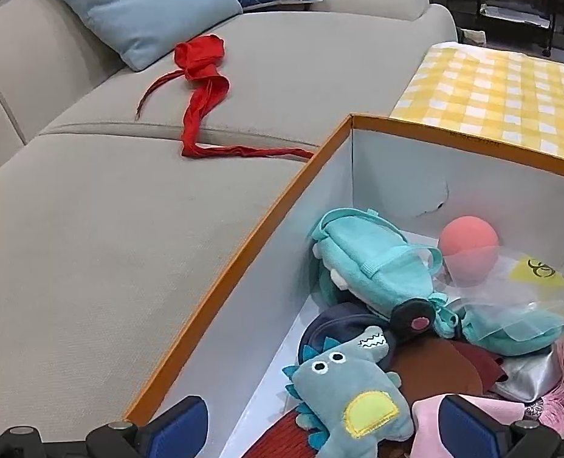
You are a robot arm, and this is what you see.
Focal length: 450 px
[request] Give the depth of point <557, 339> relative to the camera. (Unit: centimetres)
[reply] ~26.3 cm
[request] the depth at point <413, 386>? (Unit: centimetres)
[reply] ~27.2 cm
[request] What distance separates point <557, 339> from point <315, 388>? (Unit: centimetres)
[reply] ~17.0 cm
